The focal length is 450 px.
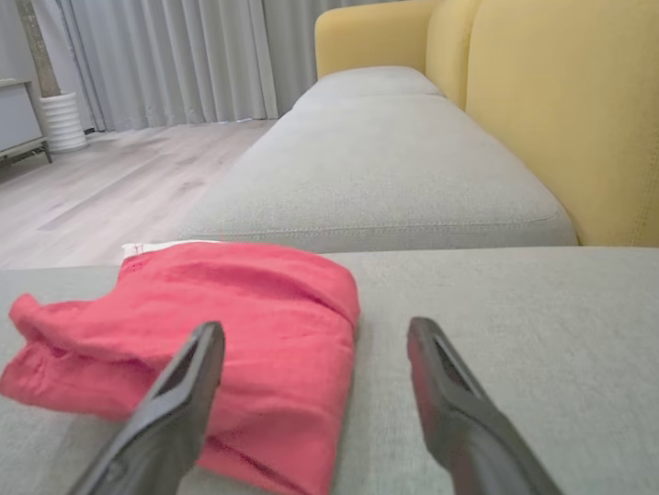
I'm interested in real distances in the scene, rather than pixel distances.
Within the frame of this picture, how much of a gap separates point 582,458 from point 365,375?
0.372 ft

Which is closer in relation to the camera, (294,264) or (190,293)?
(190,293)

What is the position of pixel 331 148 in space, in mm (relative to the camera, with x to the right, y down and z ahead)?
(2, -179, 859)

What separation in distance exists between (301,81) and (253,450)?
3683mm

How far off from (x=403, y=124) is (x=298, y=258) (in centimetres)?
82.1

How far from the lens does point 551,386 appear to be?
0.808 feet

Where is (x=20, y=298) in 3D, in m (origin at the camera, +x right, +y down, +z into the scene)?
(-0.150, 0.024, 0.210)

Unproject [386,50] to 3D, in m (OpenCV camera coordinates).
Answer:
(0.313, -1.092, 2.672)

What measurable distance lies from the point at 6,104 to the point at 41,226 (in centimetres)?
124.4

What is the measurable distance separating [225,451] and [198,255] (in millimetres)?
139

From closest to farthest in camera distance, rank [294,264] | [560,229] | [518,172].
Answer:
[294,264]
[560,229]
[518,172]

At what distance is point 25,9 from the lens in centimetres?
289.6

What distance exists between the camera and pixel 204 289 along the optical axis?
255mm

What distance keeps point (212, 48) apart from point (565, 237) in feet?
11.480

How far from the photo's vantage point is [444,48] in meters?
1.871

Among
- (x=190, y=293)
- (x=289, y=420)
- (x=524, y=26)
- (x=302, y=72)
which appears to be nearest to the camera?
(x=289, y=420)

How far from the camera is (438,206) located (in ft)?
2.031

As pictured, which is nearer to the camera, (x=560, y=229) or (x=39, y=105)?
(x=560, y=229)

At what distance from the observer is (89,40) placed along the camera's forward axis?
3596mm

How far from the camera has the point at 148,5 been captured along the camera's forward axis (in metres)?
3.482

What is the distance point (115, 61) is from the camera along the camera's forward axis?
11.949ft

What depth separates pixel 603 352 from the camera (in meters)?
0.273
